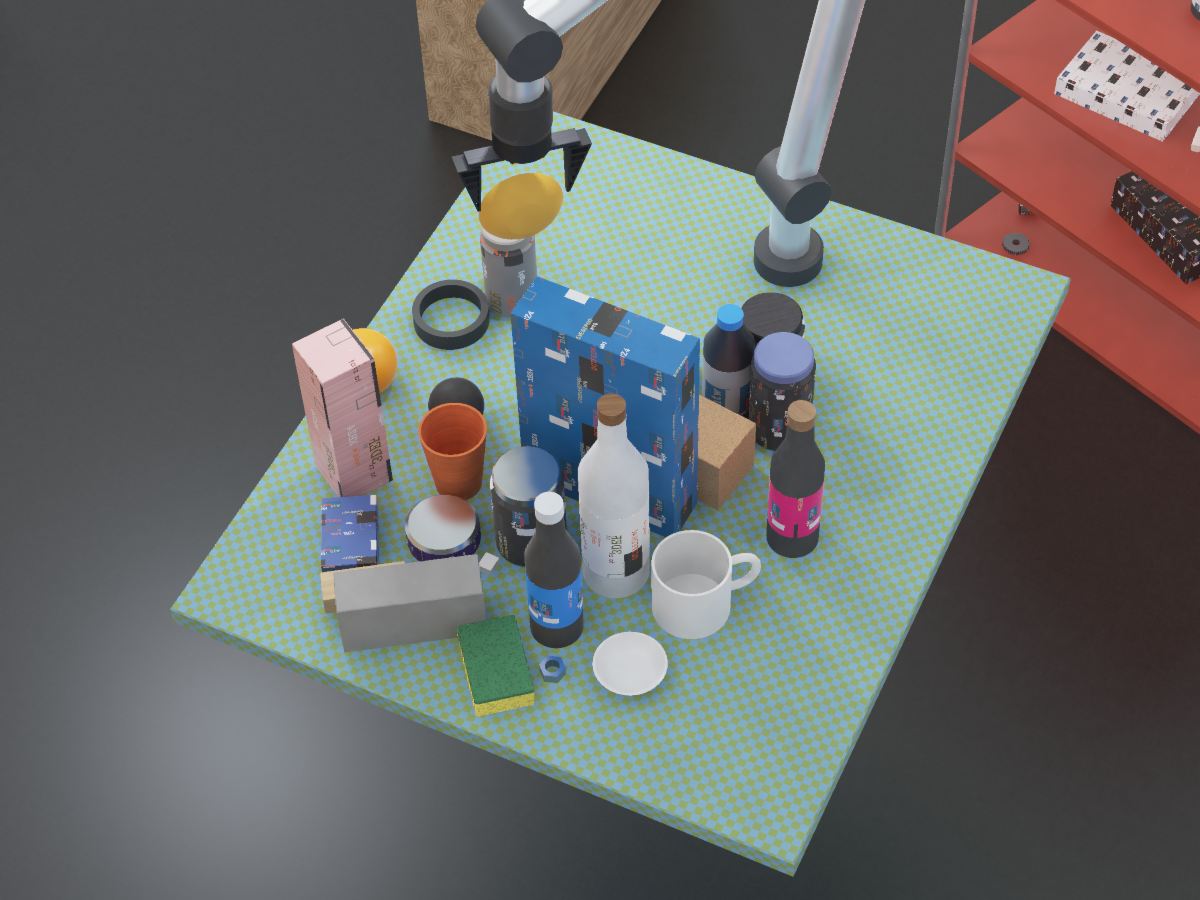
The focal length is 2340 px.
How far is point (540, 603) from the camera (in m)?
2.529
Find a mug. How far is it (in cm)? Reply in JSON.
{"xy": [695, 583], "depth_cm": 263.7}
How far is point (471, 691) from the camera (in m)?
2.534
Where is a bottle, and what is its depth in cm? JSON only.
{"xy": [553, 577], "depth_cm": 248.3}
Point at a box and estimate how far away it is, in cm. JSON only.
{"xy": [349, 532], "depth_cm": 266.1}
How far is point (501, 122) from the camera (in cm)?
247.6
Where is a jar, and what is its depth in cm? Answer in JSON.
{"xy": [779, 384], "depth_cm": 265.5}
